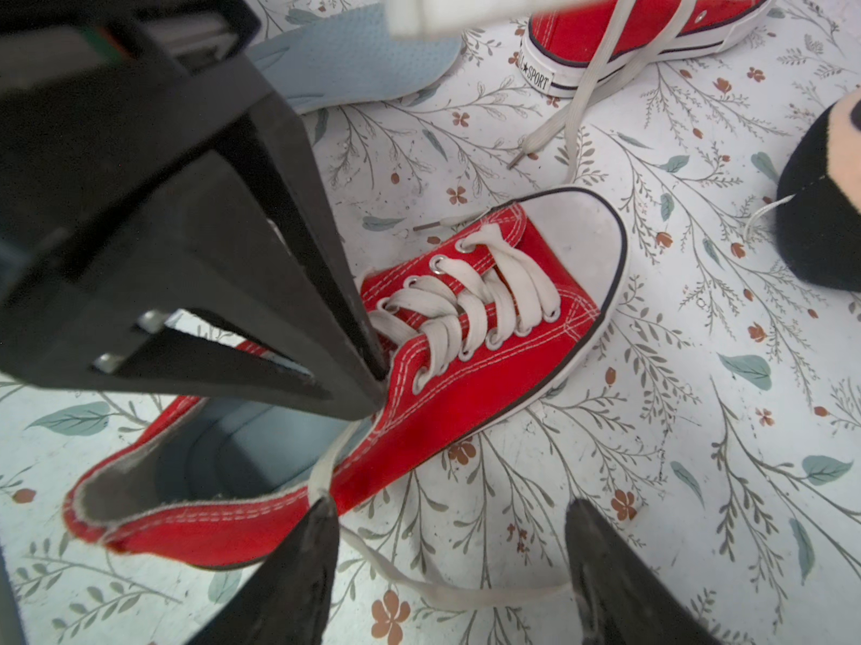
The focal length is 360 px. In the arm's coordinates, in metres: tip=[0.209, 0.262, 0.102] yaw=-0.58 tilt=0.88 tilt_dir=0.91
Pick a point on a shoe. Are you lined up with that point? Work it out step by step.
Shoe: pixel (491, 314)
Where the gripper would land, going straight down: (438, 505)
Error right in the picture ≈ 0.017 m
Error up in the picture ≈ 0.069 m
Picture right, in the arm's axes = (cos(yaw), sin(yaw)) = (cos(-0.58), sin(-0.58)) = (0.836, -0.548)
Picture up, in the arm's axes = (-sin(yaw), cos(yaw)) = (0.548, 0.836)
Move = error right × picture right + error up × picture up = 0.017 × (0.836, -0.548) + 0.069 × (0.548, 0.836) = (0.052, 0.048) m
New position = tip + move = (0.209, 0.262) + (0.052, 0.048) = (0.261, 0.310) m
Length of the move = √(0.052² + 0.048²) = 0.071 m
Lined up (within 0.02 m)? 0.071 ≥ 0.02, so no
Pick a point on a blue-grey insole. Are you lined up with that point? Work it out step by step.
Blue-grey insole: pixel (337, 61)
Where the gripper would land, going straight down: (438, 505)
Error right in the picture ≈ -0.080 m
Error up in the picture ≈ 0.270 m
Picture right, in the arm's axes = (cos(yaw), sin(yaw)) = (cos(-0.58), sin(-0.58)) = (0.836, -0.548)
Picture up, in the arm's axes = (-sin(yaw), cos(yaw)) = (0.548, 0.836)
Move = error right × picture right + error up × picture up = -0.080 × (0.836, -0.548) + 0.270 × (0.548, 0.836) = (0.081, 0.270) m
New position = tip + move = (0.209, 0.262) + (0.081, 0.270) = (0.290, 0.532) m
Length of the move = √(0.081² + 0.270²) = 0.282 m
Lined up (within 0.02 m)? 0.282 ≥ 0.02, so no
